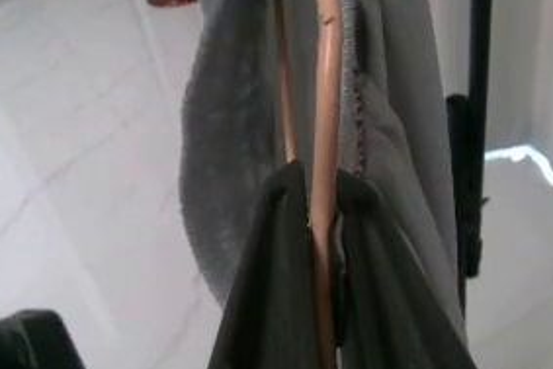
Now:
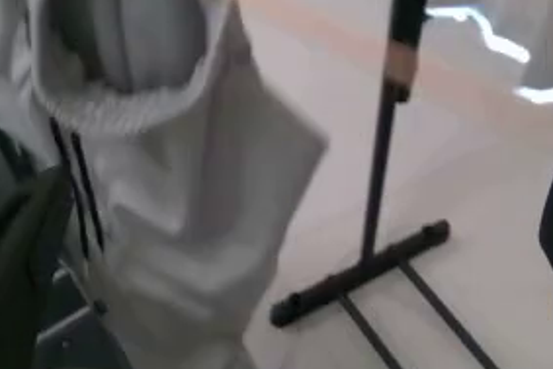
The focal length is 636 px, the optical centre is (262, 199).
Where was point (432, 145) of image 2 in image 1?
[510, 292]
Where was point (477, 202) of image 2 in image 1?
out of view
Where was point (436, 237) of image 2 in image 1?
out of view
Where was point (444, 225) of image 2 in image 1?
out of view
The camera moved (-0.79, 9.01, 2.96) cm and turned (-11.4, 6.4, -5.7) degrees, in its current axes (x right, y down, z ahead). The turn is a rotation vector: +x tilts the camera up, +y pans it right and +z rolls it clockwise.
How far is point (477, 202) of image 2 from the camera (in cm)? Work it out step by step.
Same point in image 1: out of view, so can't triangulate
Estimated depth ≈ 132.5 cm
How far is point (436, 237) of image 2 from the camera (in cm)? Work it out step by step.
Same point in image 1: out of view, so can't triangulate
Estimated depth ≈ 124.8 cm
